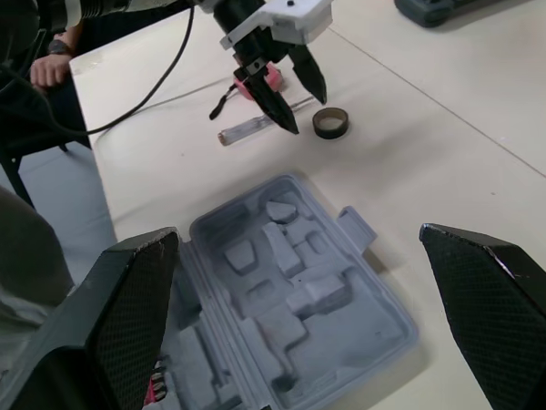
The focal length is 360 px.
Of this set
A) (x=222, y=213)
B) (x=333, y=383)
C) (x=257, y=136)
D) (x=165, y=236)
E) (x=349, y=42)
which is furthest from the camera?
(x=349, y=42)

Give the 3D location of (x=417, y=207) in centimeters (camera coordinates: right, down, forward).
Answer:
(13.6, 0.2, 33.8)

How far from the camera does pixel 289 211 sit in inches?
13.73

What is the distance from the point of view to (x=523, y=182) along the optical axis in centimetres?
33.5

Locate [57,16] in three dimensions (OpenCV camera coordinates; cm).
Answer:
(-15.5, -13.5, 25.4)

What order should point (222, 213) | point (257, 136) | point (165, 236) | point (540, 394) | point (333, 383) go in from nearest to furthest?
point (540, 394) → point (165, 236) → point (333, 383) → point (222, 213) → point (257, 136)

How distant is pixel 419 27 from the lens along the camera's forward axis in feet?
1.69

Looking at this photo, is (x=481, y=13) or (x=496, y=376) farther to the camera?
(x=481, y=13)

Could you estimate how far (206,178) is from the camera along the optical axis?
1.363 ft

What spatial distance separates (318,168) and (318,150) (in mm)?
26

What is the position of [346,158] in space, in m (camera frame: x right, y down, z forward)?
(0.080, -0.052, 0.392)

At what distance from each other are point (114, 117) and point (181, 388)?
403mm

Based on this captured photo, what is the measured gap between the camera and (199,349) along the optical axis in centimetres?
28.3

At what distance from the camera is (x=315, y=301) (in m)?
0.29

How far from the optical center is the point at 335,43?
1.735ft

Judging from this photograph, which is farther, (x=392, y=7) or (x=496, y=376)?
(x=392, y=7)

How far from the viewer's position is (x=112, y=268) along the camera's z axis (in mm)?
70

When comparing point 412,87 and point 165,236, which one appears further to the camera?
point 412,87

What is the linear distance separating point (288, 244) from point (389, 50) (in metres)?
0.34

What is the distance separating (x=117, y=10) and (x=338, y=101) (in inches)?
10.50

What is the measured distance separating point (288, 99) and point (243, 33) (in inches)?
6.37

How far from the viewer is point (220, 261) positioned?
337 millimetres

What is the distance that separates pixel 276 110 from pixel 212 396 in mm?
258
